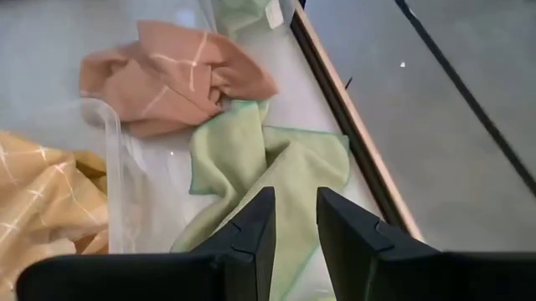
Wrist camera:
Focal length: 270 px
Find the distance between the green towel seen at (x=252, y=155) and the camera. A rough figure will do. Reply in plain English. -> The distance between the lens and the green towel seen at (x=252, y=155) is 377 millimeters.
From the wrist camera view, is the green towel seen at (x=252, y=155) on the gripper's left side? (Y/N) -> Y
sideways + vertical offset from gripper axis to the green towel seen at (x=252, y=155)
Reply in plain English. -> In gripper coordinates, pointing the fingers straight at the green towel seen at (x=252, y=155) calls for a shift of 39 millimeters to the left and 83 millimeters down.
